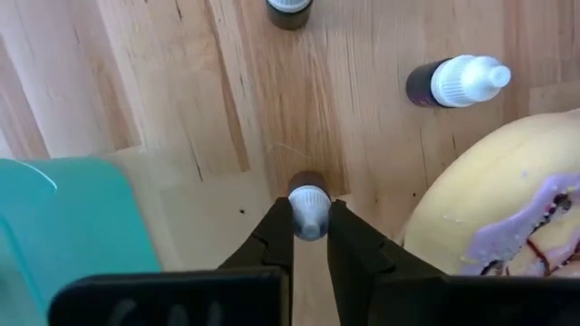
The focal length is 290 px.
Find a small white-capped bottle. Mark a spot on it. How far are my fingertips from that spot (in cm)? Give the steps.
Where the fingertips would meet: pixel (319, 216), depth ~ 11.0 cm
Small white-capped bottle: pixel (458, 81), depth ~ 9.4 cm
Ahead = object depth - fingertip depth = 9.4 - 11.0 = -1.6 cm
Right of the fingertips ~ 4.4 cm
Down from the fingertips ~ -4.6 cm
Distance = sqrt(ahead**2 + right**2 + down**2) = sqrt((-1.6)**2 + 4.4**2 + (-4.6)**2) = 6.6 cm
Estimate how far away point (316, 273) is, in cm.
15.0
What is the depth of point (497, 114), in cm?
13.4
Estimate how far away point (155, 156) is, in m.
0.14
